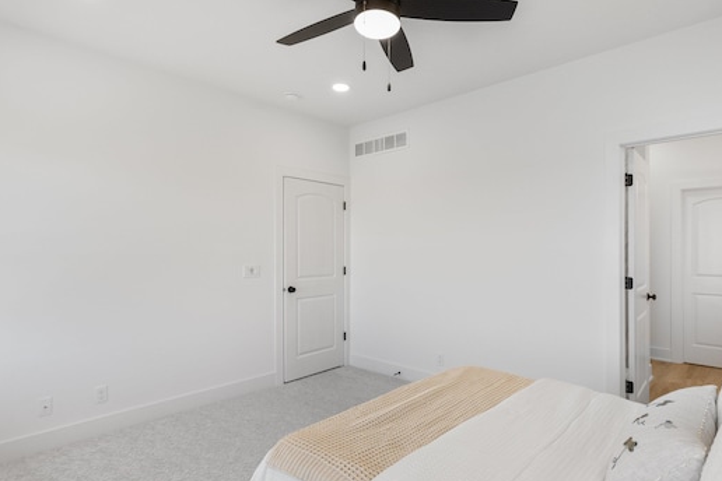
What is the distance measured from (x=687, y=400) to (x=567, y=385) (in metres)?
0.64

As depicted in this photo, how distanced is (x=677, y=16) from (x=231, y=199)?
355cm

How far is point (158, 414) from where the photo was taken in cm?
329

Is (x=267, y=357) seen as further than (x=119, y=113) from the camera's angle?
Yes

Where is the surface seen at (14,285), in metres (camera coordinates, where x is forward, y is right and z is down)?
(2.70, -2.23, 0.30)

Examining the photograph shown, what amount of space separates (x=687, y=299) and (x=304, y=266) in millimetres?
4306

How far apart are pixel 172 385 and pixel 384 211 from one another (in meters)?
2.57

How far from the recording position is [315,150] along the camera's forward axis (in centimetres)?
443

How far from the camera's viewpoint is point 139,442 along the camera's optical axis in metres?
2.86

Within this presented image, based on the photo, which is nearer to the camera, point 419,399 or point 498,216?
point 419,399

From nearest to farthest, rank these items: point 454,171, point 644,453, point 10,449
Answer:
point 644,453
point 10,449
point 454,171

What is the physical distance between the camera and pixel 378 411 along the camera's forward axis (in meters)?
1.68

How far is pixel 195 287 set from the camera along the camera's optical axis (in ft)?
11.6

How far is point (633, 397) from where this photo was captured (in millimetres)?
2886

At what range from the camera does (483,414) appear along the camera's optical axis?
163 centimetres

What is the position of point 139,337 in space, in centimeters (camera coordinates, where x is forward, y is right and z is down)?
(323, -173, 77)

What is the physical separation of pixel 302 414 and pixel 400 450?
2.14 metres

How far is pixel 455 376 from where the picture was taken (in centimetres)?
213

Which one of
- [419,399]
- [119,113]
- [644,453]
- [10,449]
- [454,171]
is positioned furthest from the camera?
[454,171]

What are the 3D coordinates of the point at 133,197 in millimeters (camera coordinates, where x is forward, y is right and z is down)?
(3211, -1748, -325)

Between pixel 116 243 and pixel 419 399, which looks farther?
pixel 116 243

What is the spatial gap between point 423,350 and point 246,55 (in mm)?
3024

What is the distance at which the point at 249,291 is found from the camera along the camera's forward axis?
3.89m
